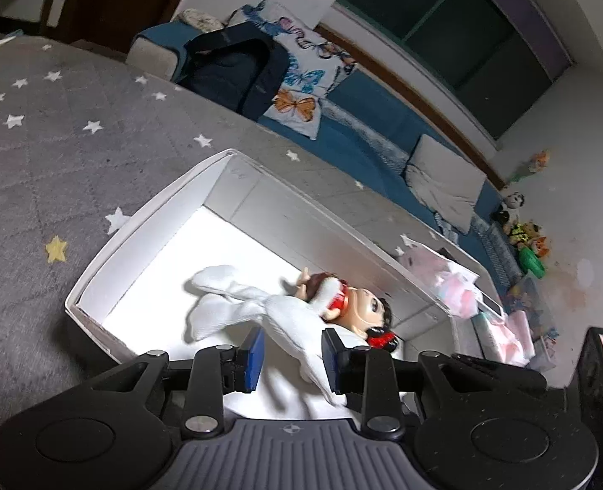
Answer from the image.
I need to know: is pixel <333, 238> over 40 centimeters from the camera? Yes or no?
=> no
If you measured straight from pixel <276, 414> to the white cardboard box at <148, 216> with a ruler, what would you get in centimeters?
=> 15.9
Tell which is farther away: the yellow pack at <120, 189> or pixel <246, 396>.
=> not in this picture
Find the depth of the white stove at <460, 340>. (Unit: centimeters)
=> not in this picture
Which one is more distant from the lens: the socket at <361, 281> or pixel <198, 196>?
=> not in view
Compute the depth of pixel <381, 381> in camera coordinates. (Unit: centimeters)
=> 8.0
